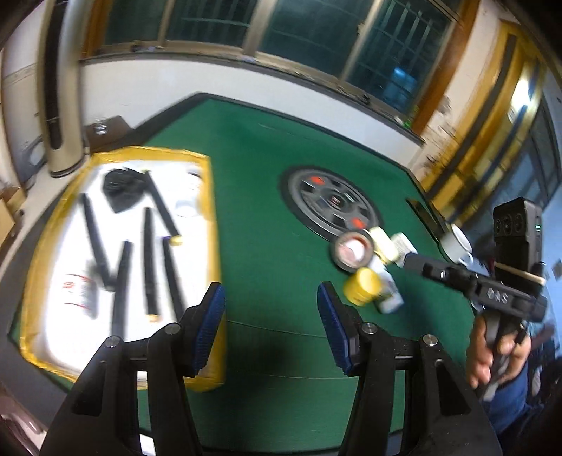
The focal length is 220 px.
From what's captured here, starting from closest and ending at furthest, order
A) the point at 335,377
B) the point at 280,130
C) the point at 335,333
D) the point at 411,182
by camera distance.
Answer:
the point at 335,333, the point at 335,377, the point at 280,130, the point at 411,182

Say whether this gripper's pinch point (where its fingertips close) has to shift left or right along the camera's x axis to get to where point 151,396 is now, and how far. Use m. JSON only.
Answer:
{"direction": "left", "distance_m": 0.031}

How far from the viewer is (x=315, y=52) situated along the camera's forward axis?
3.567ft

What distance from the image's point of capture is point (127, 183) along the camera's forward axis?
8.91 inches

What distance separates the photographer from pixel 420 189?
64.4cm

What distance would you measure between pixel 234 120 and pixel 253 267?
1.492 ft

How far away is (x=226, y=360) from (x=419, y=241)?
0.466 metres

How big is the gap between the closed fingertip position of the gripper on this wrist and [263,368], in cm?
10.4

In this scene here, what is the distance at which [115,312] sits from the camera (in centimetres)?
15.1

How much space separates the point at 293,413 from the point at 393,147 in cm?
172.2

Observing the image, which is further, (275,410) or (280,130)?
(280,130)

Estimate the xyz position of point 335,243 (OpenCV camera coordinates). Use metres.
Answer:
(0.090, 0.018, 0.289)

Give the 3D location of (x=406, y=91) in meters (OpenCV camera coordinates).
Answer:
(1.055, -1.078, 1.169)

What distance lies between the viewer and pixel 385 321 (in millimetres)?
246

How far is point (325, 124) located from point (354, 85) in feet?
1.366

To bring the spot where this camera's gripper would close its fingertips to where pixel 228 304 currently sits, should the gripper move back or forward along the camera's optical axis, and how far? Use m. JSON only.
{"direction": "forward", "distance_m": 0.077}

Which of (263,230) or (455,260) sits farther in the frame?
(455,260)

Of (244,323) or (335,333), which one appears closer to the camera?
(335,333)

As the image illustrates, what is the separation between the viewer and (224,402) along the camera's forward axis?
14.0cm

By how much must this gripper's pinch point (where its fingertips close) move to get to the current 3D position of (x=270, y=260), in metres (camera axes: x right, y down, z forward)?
(-0.001, 0.002, 0.131)

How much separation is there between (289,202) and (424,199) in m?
0.572

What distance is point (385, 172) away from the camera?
0.627 metres

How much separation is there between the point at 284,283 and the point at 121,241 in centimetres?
19.6

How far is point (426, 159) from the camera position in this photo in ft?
4.522

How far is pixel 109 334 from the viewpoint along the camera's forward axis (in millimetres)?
138

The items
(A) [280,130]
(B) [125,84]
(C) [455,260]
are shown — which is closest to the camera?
(C) [455,260]

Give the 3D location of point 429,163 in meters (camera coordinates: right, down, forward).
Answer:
(1.333, -0.561, 1.398)
